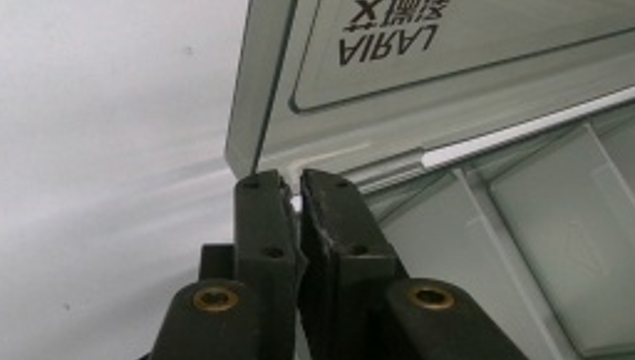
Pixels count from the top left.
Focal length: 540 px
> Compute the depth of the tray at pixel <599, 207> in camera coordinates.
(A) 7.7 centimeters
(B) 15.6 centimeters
(B)
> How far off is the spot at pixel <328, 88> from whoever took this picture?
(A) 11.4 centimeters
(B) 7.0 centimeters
(A)
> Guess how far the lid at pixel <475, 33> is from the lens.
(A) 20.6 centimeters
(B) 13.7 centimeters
(B)
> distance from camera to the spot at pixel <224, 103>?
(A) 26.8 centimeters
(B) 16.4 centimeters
(B)
